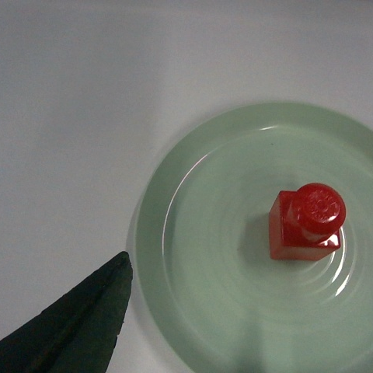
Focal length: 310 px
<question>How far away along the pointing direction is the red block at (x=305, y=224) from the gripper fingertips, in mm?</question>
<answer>43mm ahead.</answer>
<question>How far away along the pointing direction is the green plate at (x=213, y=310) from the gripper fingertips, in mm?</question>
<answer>42mm ahead.</answer>
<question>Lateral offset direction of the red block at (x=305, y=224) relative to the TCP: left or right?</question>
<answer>Right, as far as I can tell.</answer>
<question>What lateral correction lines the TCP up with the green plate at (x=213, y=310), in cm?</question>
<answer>It comes to 2.1cm left.</answer>
